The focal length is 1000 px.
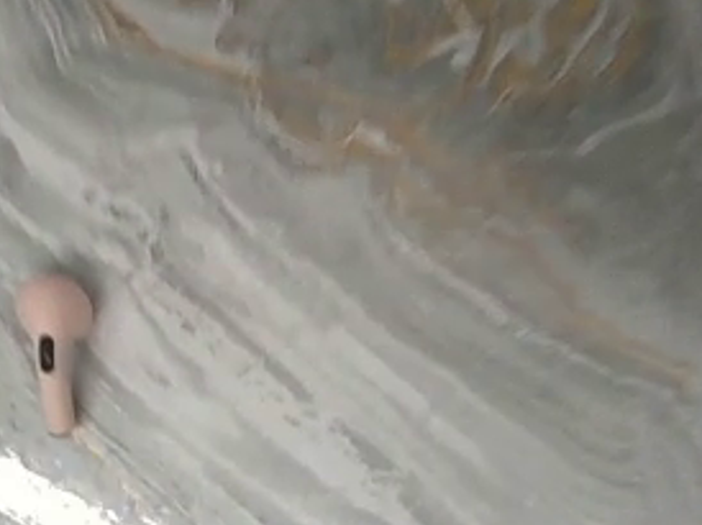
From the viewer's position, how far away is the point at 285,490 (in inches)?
7.77

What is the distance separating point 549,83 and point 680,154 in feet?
0.09

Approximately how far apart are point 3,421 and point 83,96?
72 millimetres

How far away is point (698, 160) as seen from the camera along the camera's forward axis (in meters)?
0.18

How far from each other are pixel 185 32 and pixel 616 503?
0.12m

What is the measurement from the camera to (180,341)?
7.91 inches

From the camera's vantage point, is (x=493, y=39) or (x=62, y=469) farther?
(x=62, y=469)

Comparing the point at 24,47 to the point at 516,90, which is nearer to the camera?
the point at 516,90

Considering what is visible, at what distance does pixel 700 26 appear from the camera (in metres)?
0.18

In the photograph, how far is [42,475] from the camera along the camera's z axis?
20.8 centimetres

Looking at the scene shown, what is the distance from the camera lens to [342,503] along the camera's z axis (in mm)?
195

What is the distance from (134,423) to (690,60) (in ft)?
0.42

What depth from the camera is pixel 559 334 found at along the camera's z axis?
0.19 meters

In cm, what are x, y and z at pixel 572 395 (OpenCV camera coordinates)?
(4.0, 2.4, 18.6)

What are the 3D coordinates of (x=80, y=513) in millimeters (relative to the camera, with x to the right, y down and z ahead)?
(-57, 53, 207)

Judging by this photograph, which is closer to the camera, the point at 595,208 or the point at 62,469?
the point at 595,208

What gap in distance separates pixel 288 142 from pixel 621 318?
7.0cm

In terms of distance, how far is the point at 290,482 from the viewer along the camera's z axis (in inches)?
7.76

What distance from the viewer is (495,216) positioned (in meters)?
0.19

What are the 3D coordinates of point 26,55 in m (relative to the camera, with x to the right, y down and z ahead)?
(-0.069, -0.044, 0.206)
